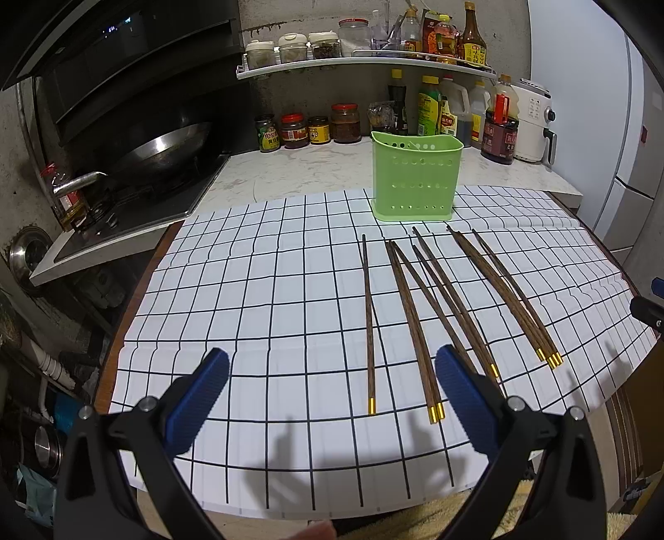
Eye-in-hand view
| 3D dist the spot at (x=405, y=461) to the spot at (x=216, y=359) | 18.4 cm |
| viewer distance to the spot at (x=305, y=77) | 62.8 cm |
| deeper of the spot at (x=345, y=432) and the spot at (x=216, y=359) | The spot at (x=345, y=432) |
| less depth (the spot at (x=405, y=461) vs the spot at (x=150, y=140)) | The spot at (x=405, y=461) |
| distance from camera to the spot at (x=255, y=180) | 59.5 cm |
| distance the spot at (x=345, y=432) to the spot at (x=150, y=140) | 104.7 cm |
